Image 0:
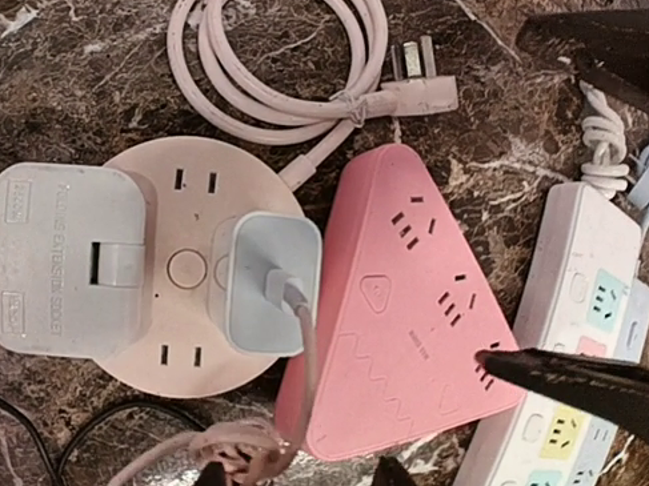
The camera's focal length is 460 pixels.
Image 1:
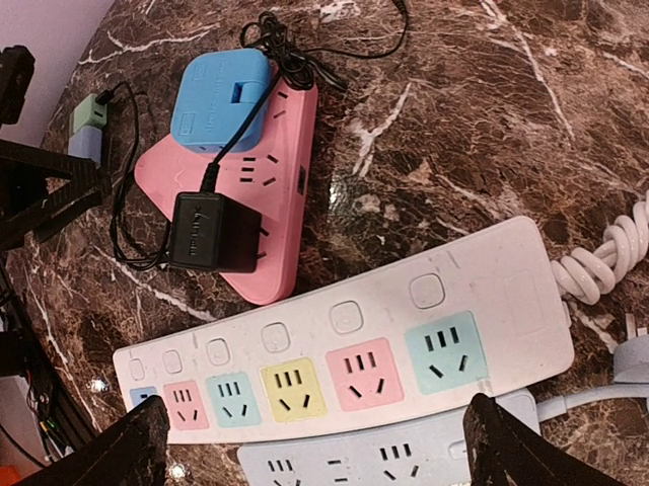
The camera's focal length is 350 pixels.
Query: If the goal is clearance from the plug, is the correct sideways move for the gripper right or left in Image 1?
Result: right
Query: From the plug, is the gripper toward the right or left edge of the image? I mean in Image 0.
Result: left
